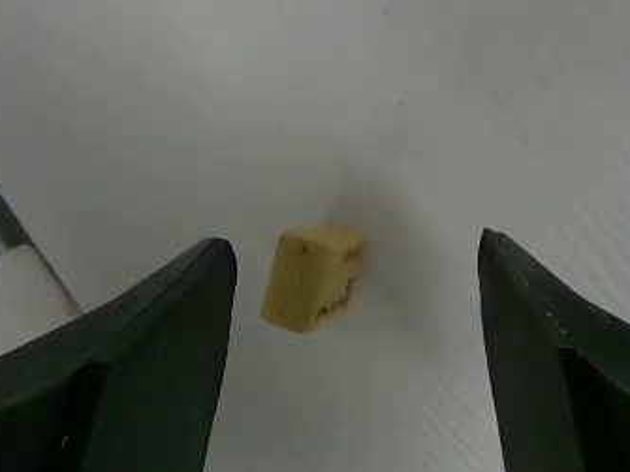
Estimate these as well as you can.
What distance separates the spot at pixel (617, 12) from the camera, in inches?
6.7in
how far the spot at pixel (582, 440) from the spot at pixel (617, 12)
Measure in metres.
0.134m
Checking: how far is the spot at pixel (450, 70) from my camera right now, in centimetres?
18.5cm
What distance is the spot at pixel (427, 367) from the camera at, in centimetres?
19.2cm
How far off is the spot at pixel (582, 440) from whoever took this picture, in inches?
2.8in
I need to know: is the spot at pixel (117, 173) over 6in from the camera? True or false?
true
